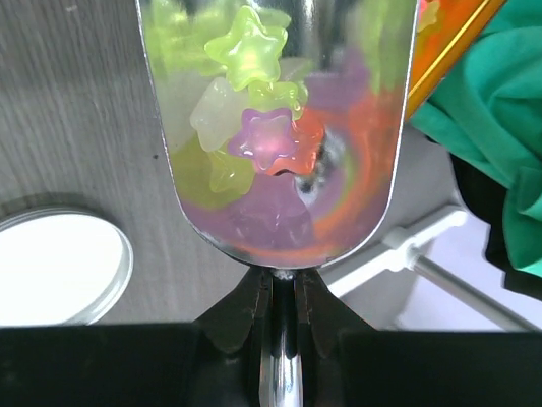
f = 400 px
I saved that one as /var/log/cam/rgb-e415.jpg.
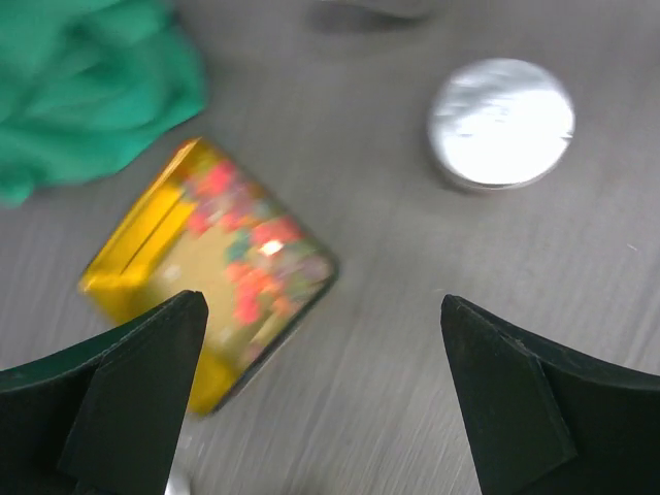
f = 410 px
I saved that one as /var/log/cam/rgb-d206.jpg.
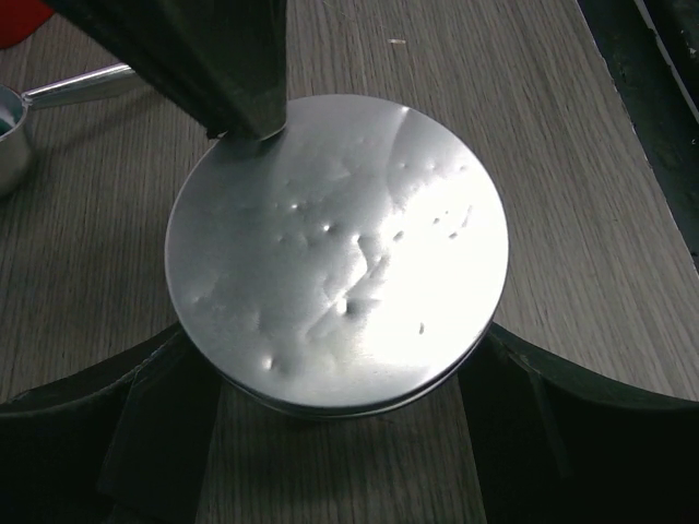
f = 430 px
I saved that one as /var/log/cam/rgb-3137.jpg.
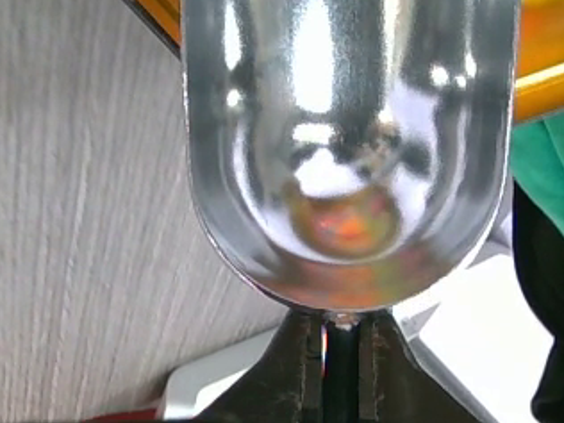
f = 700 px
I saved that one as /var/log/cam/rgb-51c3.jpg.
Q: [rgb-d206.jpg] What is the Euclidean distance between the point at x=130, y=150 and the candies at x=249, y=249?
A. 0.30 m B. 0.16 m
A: B
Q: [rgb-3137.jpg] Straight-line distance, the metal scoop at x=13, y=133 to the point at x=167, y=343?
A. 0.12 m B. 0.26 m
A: A
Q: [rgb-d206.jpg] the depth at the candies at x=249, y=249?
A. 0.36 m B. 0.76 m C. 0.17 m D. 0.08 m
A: A
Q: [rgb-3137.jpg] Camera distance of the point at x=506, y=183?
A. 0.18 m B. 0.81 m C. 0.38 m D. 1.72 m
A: A
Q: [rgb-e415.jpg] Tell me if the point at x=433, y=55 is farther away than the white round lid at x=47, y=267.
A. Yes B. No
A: A
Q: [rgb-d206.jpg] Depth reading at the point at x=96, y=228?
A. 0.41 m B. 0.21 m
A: A
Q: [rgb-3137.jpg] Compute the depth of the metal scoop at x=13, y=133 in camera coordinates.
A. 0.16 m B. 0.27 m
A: A
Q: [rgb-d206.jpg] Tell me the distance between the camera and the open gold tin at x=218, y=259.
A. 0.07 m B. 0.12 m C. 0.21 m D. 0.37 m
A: D
